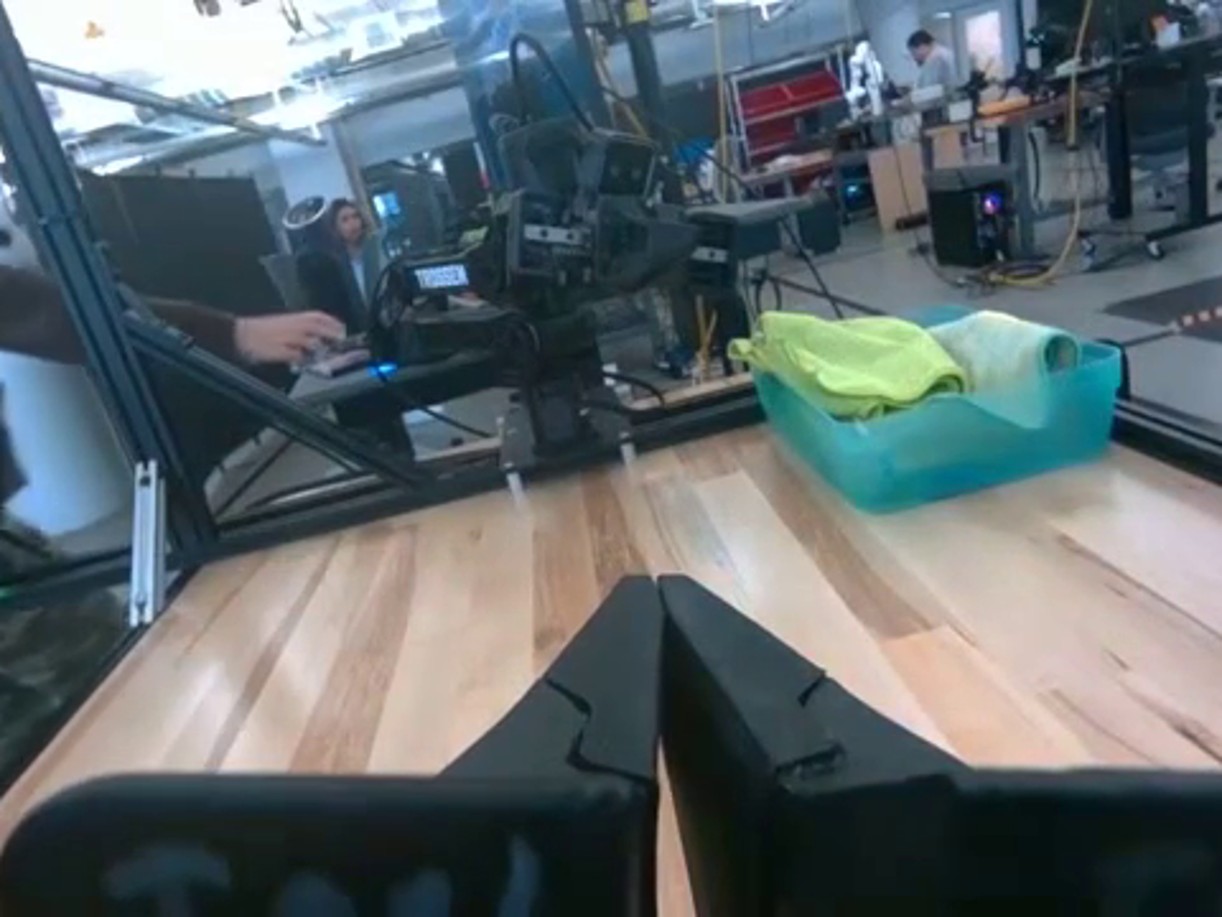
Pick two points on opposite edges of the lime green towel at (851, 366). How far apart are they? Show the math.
Real span ≈ 15.4 cm
Endpoints: (751, 364), (960, 370)
Span in the image = √((960 - 751)² + (370 - 364)²) = 209 px
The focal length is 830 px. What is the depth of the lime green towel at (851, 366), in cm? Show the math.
Distance = focal length · real span / span in the image = 830 · 15.4 / 209 = 61.2 cm
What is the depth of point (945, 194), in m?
4.42
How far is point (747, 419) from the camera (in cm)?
76.8
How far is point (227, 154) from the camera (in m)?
4.17
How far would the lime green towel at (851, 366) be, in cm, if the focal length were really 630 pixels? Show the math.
Distance = focal length · real span / span in the image = 630 · 15.4 / 209 = 46.4 cm
